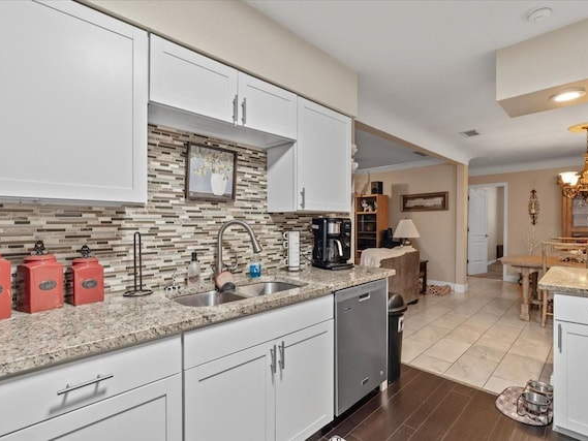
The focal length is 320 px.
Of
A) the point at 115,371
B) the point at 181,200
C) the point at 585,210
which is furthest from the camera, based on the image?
the point at 585,210

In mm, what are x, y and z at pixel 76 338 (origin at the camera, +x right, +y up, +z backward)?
(-678, -369, -1035)

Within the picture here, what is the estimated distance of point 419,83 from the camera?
9.44 ft

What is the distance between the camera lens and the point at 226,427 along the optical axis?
4.56ft

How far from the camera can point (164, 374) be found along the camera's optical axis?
1.19 meters

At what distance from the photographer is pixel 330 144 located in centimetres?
245

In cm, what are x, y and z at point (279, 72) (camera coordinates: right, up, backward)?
(-9, 95, -208)

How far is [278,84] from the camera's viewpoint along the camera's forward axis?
2.07 m

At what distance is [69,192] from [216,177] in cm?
87

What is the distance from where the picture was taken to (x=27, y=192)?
1.20 metres

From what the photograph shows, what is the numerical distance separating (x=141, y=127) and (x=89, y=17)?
0.45 meters

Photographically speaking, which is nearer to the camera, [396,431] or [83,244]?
[83,244]

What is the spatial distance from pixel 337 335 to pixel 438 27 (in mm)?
2063

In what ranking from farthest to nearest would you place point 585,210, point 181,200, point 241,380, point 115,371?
point 585,210 > point 181,200 > point 241,380 > point 115,371

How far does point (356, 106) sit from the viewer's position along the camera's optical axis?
2.70m

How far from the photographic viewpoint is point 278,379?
160 centimetres

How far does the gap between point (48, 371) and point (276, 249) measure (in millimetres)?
1629

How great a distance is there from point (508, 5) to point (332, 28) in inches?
40.9

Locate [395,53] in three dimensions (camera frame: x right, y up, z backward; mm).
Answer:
(761, 1254, -2395)

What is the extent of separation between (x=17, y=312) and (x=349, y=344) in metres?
1.66

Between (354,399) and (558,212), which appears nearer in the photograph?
(354,399)

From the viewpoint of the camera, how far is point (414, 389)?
7.89 feet

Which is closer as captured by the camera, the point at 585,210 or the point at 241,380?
the point at 241,380
